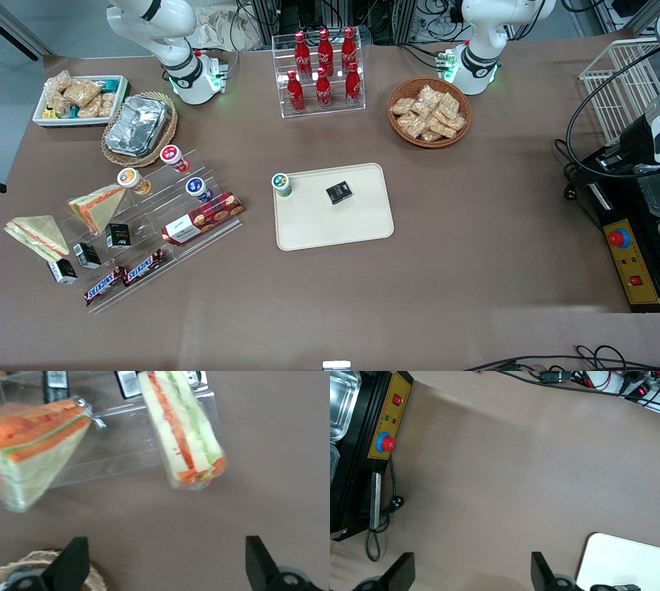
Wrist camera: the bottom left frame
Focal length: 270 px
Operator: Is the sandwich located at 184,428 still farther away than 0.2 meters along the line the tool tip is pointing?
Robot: no
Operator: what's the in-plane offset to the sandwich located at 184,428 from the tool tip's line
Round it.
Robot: right 0.01 meters and up 0.06 meters
